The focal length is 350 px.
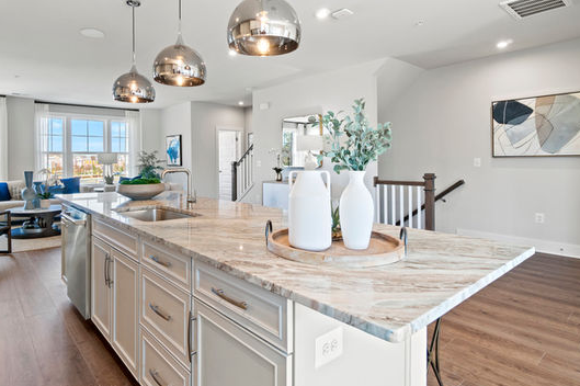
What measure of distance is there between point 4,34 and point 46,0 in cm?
122

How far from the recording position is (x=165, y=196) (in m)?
3.18

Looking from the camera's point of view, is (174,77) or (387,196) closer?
(174,77)

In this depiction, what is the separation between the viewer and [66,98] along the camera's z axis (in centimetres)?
698

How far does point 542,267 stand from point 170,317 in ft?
13.6

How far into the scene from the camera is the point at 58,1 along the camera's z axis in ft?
8.87

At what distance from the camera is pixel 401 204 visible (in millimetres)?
4516

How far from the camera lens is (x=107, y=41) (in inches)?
145

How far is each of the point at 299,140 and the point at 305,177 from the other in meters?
4.29

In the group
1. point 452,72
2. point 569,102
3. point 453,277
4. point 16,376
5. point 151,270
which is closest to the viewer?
point 453,277

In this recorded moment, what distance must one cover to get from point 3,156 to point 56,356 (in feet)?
21.5

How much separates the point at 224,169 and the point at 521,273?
21.1ft

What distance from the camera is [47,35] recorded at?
136 inches

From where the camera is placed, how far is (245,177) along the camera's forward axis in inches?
308

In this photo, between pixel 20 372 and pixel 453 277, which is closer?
pixel 453 277

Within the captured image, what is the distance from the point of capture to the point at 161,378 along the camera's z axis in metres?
1.58

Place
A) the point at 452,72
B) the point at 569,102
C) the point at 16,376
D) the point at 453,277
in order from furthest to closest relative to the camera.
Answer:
the point at 452,72
the point at 569,102
the point at 16,376
the point at 453,277

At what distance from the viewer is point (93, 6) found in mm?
2828

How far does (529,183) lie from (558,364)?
306 cm

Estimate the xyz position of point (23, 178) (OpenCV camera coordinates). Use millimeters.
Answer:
(-5795, -317, 7020)

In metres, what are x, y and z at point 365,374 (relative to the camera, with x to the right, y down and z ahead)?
(0.24, 0.58, 1.23)

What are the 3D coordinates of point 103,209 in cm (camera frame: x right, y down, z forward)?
(-127, 11, 228)

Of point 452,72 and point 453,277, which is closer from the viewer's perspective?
point 453,277
